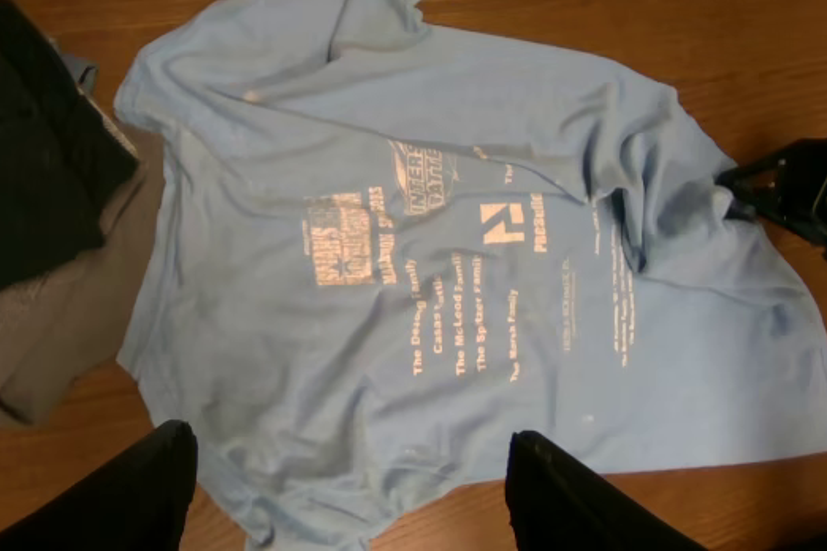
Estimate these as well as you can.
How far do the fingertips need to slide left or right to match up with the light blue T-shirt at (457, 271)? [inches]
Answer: right by 3.6 inches
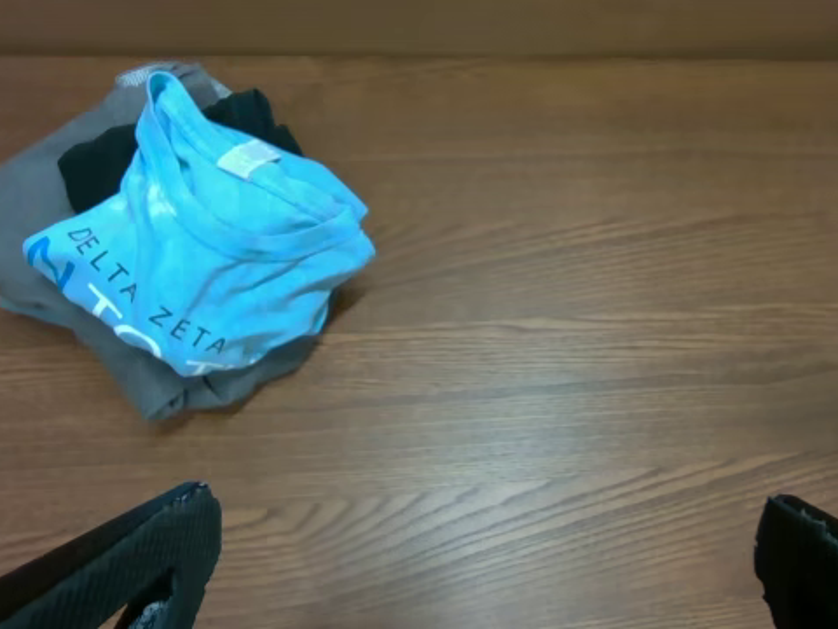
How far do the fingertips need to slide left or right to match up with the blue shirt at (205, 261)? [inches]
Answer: left by 8.2 inches
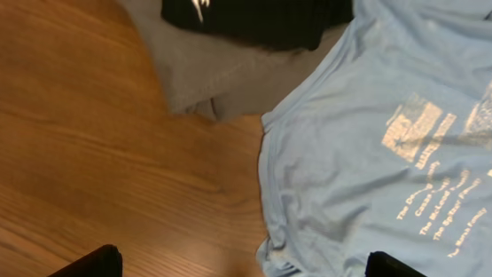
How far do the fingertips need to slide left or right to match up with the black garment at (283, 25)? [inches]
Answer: right by 1.4 inches
